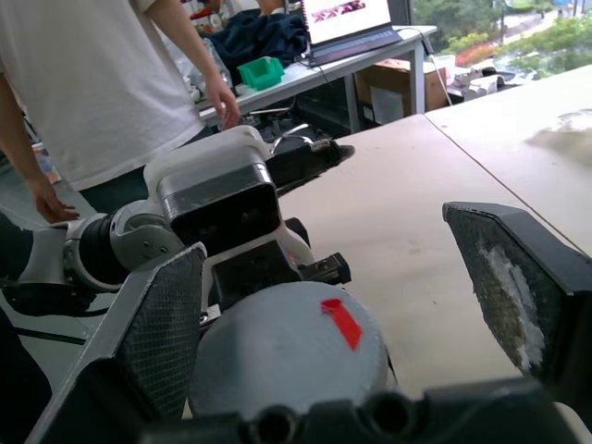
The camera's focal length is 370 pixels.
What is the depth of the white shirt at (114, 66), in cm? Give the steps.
True span ≈ 35.2 cm
Opposite edges: (24, 102), (164, 47)
Span in pixels = sqrt((164 - 24)^2 + (102 - 47)^2) = 150 px
Distance = focal length * true span / span in pixels = 370 * 35.2 / 150 = 86.8 cm
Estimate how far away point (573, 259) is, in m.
0.063
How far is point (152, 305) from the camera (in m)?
0.071
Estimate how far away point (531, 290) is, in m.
0.065
